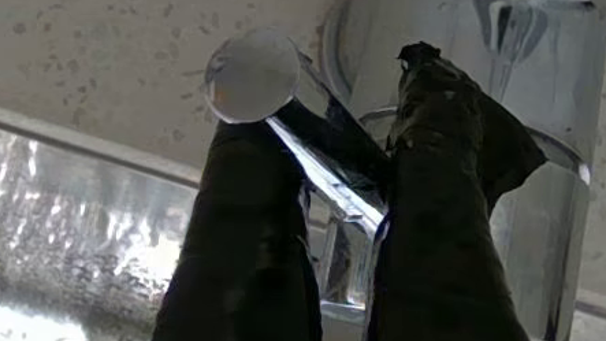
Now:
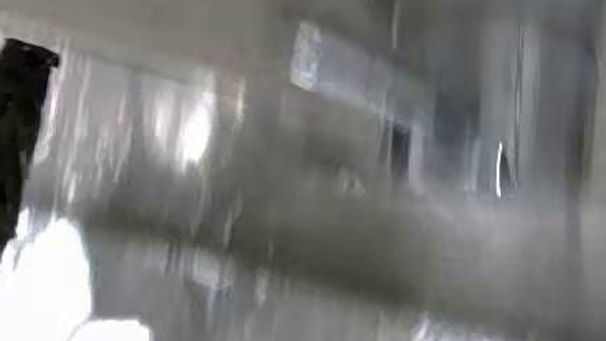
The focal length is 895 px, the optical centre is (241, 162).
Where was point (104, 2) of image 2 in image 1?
[35, 80]
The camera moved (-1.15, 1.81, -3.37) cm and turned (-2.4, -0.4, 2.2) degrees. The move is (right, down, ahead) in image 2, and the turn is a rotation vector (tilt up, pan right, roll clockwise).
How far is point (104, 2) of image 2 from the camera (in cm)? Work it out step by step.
Same point in image 1: (35, 80)
Lens distortion: small
Corrected for the turn = (35, 80) rotated by (2.4, 0.4, -2.2) degrees = (37, 50)
Parallax in x = 37 − 104 = -67 px
Pixels from centre = 37 − 241 = -204 px
Depth = (focal length × move right − pixels from centre × move ahead) ÷ parallax = (895 × (-1.15) − (-204) × (-3.37)) ÷ (-67) = (-1029.25 − 687.48) ÷ (-67) = -1716.73 ÷ (-67) = 25.6 cm
